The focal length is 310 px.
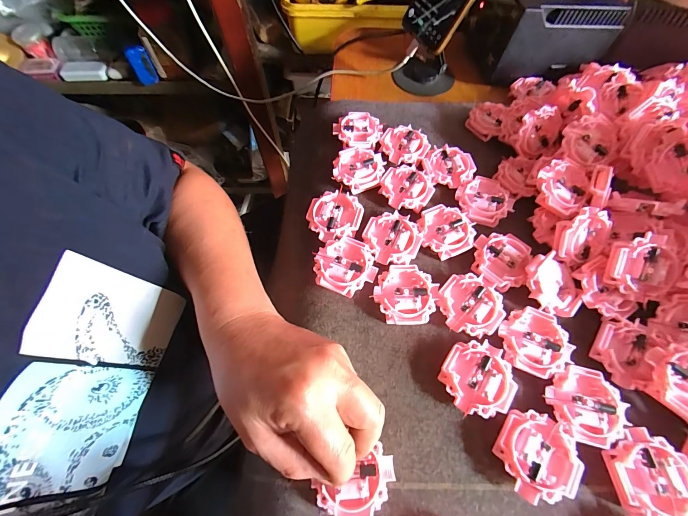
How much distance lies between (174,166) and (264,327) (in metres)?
0.186

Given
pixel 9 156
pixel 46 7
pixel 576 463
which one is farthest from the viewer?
pixel 46 7

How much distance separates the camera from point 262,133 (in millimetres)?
678

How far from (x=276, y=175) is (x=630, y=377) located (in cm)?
73.8

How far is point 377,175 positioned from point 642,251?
0.234 meters

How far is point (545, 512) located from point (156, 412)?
1.044ft

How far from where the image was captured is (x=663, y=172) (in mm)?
280

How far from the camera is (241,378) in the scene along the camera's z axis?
0.185m

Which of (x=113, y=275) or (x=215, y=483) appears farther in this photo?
(x=215, y=483)

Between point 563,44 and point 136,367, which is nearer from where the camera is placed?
point 136,367

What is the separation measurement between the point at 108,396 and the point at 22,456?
4.8cm

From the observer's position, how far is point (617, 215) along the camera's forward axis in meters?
0.287

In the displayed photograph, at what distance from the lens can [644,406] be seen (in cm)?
23.8

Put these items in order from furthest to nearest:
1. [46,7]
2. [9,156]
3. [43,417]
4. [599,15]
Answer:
[46,7]
[599,15]
[43,417]
[9,156]

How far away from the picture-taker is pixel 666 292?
0.250 metres

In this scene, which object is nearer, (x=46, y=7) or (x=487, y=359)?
(x=487, y=359)

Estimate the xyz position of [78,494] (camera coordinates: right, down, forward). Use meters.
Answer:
(-0.179, 0.159, 0.208)

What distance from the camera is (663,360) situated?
9.07 inches

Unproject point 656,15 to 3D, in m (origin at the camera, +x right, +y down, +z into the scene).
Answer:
(0.362, -0.281, 0.358)

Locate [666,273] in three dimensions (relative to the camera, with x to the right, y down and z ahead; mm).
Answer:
(262, 12, 250)

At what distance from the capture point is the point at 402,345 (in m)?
0.258

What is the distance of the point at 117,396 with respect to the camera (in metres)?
0.229
